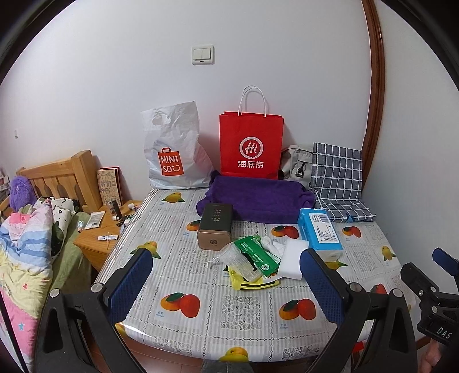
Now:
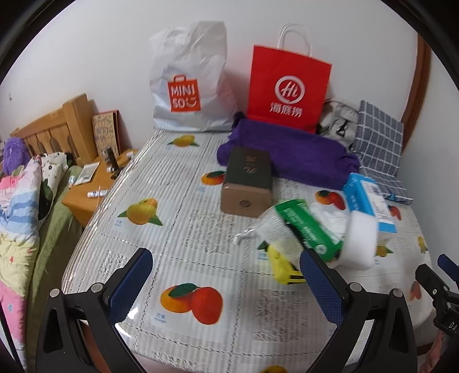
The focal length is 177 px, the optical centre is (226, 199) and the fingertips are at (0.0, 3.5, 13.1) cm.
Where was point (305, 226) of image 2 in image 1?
[254, 253]
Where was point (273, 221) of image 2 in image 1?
[231, 252]
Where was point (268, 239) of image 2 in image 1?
[228, 263]
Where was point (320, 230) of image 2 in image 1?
[266, 255]
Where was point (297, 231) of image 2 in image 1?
[249, 257]
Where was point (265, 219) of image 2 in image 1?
[225, 251]
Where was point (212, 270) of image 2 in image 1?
[193, 284]
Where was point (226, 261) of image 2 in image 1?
[202, 279]
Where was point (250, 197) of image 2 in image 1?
[216, 237]
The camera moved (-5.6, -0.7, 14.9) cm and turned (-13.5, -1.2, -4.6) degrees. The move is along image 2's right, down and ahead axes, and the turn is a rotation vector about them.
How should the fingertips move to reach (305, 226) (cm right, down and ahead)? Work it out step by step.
In image 1: (254, 253)
Lens distortion: too large to triangulate
Depth: about 24.9 cm
Right of the camera: about 12.1 cm
Down from the camera: about 4.2 cm
From the fingertips = (right, down, depth) - fingertips = (12.1, 4.2, 24.9) - (0.0, 3.5, 13.1) = (12.1, 0.7, 11.8) cm
Would closing now pinch that exact spot? no
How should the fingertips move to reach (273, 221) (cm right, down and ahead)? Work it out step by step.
In image 1: (231, 252)
Lens distortion: small
With the camera's turn undone = (231, 252) rotated by (13.5, 1.2, 4.6) degrees = (232, 209)
Parallax in x = 232 - 273 = -41 px
Pixels from centre = 232 - 226 = 6 px
Depth = (focal length * move right - pixels from centre * move ahead) / parallax = (177 * (-5.6) - 6 * 14.9) / (-41) = (-991.2 - 89.4) / (-41) = -1080.6 / (-41) = 26.4 cm
Right of the camera: about 7.3 cm
Down from the camera: about 3.4 cm
From the fingertips = (right, down, depth) - fingertips = (7.3, 3.4, 26.4) - (0.0, 3.5, 13.1) = (7.3, -0.1, 13.3) cm
Would closing now pinch that exact spot? no
